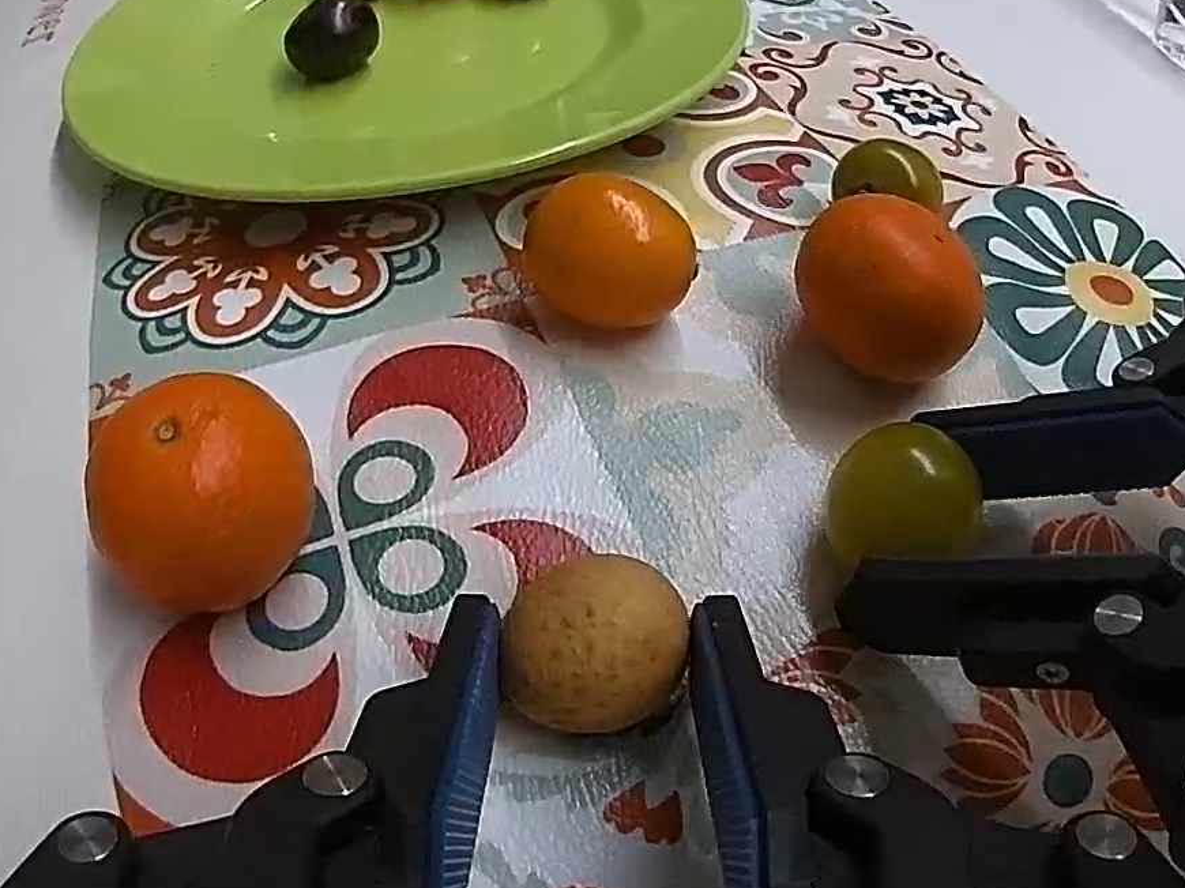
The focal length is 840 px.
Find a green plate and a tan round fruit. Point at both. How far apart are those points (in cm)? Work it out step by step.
Green plate: at (183, 93), depth ~ 21.5 cm
Tan round fruit: at (591, 658), depth ~ 10.8 cm
Difference in the image plane ~ 17.5 cm
Depth difference = 21.5 - 10.8 = 10.7 cm
Total distance = sqrt(difference in the image plane**2 + depth difference**2) = sqrt(17.5**2 + 10.7**2) = 20.5 cm
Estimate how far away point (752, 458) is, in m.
0.155
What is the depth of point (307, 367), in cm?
16.4
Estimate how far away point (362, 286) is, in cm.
17.9
